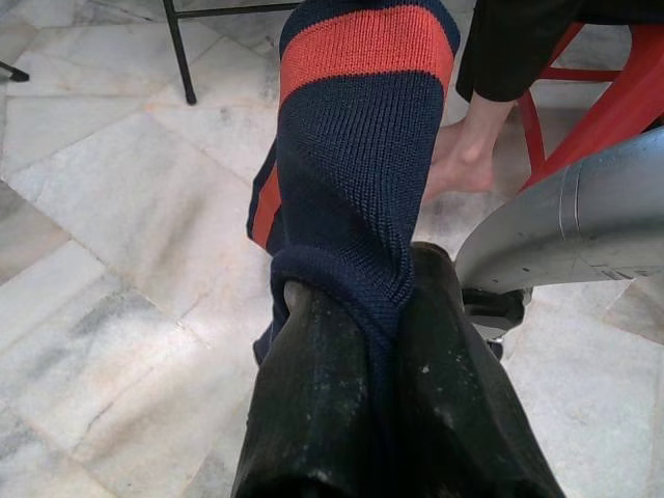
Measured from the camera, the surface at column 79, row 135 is 36.6in away.
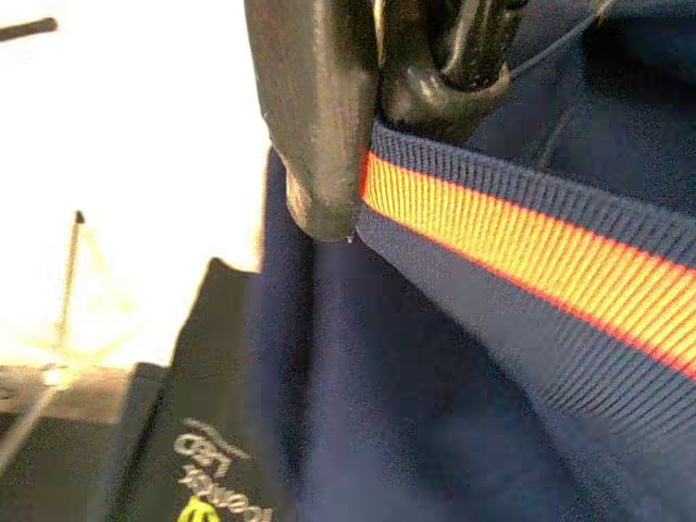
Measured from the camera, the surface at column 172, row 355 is 30.7in away.
